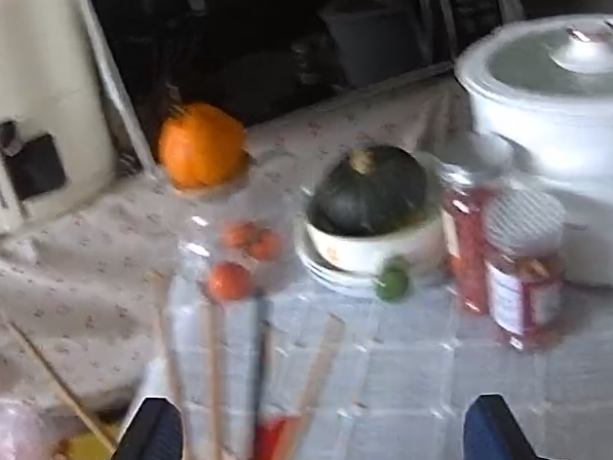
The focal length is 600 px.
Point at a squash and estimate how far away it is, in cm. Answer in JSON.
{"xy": [372, 191], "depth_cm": 53.0}
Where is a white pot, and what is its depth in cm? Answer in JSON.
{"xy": [605, 107], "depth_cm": 37.7}
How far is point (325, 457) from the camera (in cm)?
42.6
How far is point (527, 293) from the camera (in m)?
0.416
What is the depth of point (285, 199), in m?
0.616
